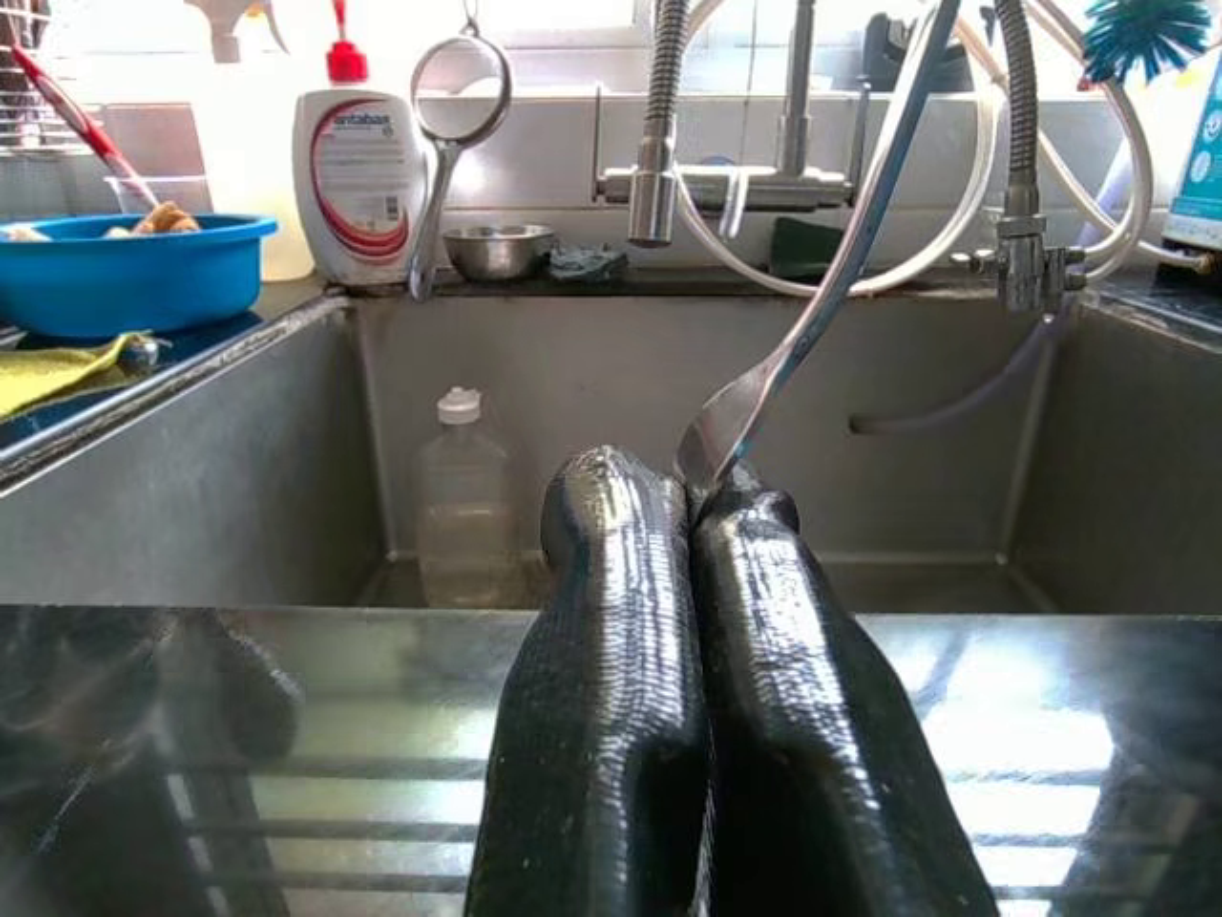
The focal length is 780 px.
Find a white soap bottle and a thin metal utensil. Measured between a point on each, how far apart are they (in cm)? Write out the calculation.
White soap bottle: pixel (358, 144), depth ≈ 51.9 cm
Thin metal utensil: pixel (701, 440), depth ≈ 10.3 cm
Gap in the image plane ≈ 27.8 cm
Depth gap = 51.9 - 10.3 = 41.6 cm
Total distance = sqrt(gap in the image plane^2 + depth gap^2) = sqrt(27.8^2 + 41.6^2) = 50.0 cm
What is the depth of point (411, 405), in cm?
58.9
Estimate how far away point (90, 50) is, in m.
0.548
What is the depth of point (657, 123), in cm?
37.7
